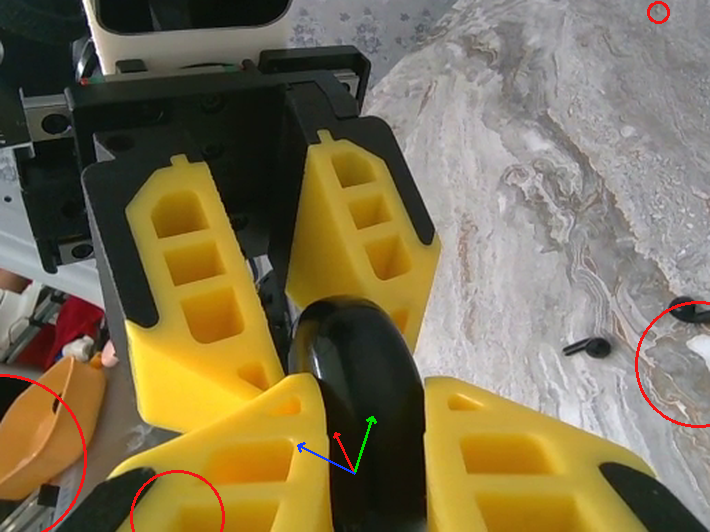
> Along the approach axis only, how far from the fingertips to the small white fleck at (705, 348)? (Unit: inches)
6.8 inches
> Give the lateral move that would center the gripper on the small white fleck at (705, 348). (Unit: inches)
right 7.6 inches
